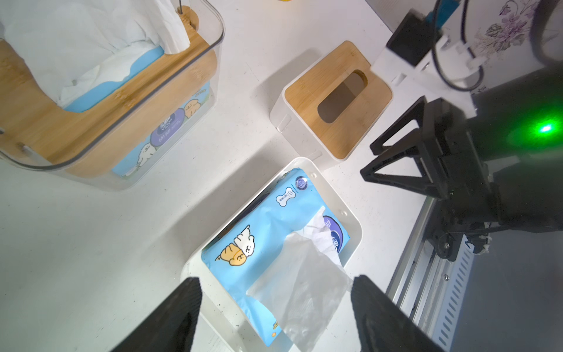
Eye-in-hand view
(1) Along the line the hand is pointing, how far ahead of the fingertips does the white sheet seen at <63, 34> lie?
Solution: 4.5 inches
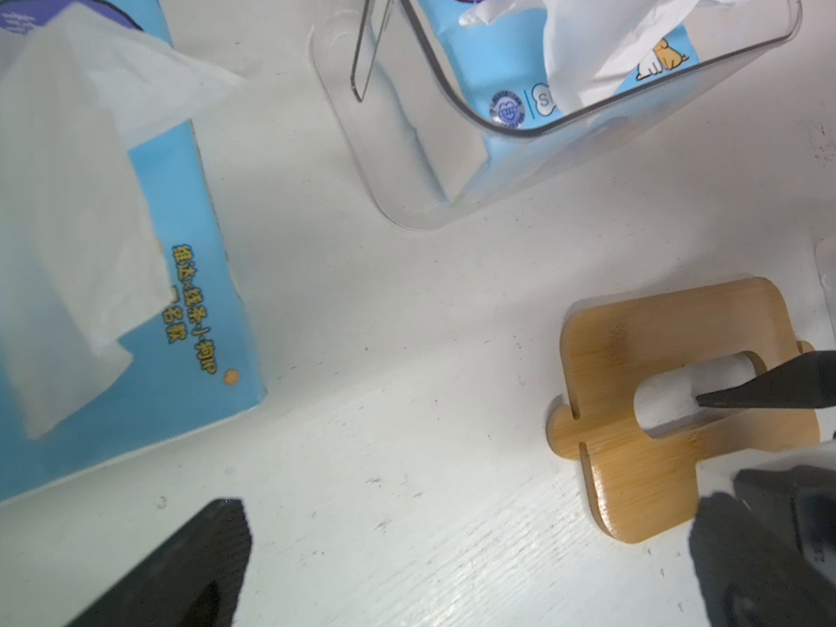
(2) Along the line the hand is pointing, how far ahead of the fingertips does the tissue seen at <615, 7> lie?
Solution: 5.5 inches
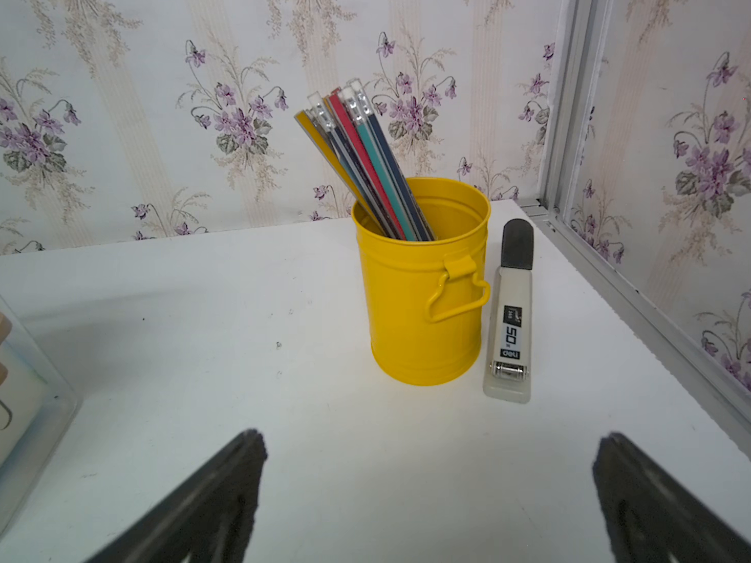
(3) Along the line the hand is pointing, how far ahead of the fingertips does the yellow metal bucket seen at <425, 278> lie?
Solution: 4.7 inches
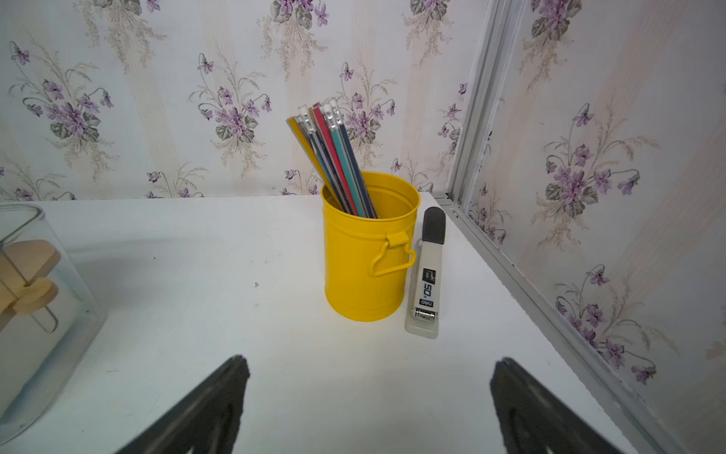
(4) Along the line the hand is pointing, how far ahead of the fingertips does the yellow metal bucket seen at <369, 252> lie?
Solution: 5.0 inches
